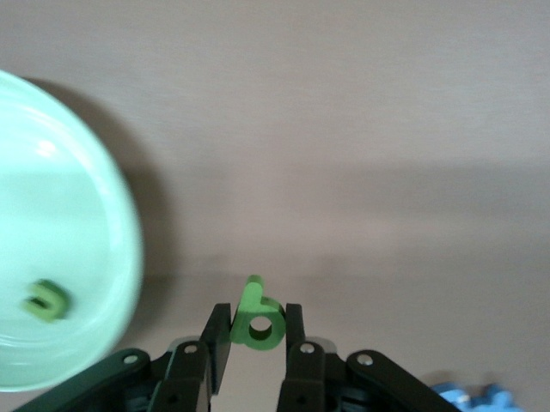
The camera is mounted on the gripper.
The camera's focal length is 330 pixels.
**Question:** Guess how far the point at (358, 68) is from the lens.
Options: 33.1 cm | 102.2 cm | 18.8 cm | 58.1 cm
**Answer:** 18.8 cm

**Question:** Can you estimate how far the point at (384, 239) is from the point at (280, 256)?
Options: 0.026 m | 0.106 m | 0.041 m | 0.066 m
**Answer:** 0.066 m

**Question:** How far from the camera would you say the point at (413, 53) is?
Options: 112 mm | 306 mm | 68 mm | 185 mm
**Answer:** 185 mm

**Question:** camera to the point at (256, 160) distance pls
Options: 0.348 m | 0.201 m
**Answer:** 0.201 m

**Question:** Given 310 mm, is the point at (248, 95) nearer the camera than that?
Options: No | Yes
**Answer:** Yes

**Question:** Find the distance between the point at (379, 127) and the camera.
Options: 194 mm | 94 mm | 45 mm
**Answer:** 194 mm

